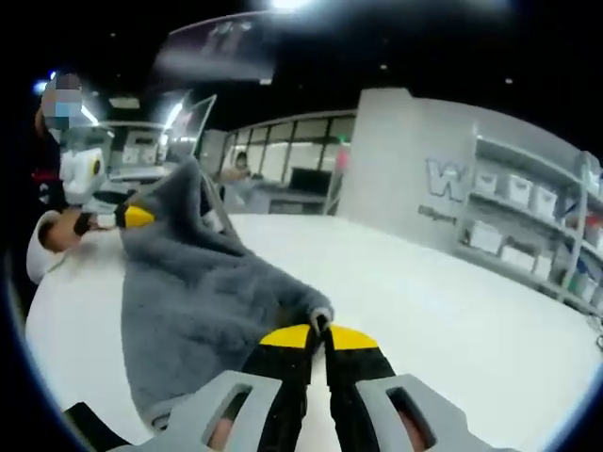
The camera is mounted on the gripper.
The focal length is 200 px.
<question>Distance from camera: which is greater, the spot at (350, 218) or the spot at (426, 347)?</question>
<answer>the spot at (350, 218)</answer>
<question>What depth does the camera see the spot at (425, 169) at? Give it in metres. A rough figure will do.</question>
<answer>2.2 m</answer>
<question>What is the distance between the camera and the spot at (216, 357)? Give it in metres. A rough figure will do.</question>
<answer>0.1 m</answer>
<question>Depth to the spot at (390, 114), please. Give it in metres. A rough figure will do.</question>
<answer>2.4 m</answer>
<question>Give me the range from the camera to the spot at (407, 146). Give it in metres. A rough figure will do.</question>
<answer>2.3 m</answer>
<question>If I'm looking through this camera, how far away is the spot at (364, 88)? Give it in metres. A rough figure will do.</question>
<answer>2.5 m</answer>
